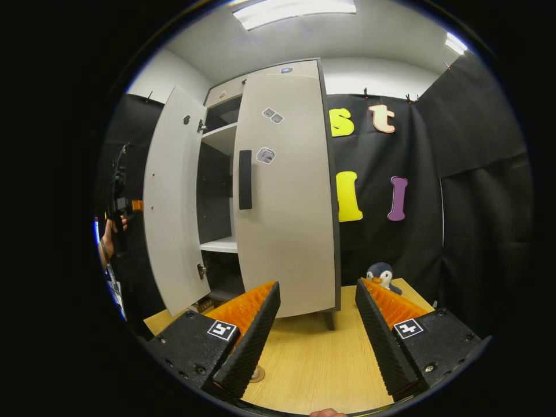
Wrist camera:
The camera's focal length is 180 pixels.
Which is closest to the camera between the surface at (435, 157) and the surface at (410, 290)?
The surface at (410, 290).
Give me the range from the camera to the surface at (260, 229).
Around 14.7 inches.
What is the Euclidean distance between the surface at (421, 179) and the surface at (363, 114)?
Around 22.8 inches.
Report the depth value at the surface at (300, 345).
Around 13.5 inches.
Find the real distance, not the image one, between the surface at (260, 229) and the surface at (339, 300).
Around 11.2 inches.
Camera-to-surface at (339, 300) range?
Around 14.5 inches.
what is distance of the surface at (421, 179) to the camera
Around 28.8 inches.
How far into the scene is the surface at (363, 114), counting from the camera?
Around 32.6 inches.
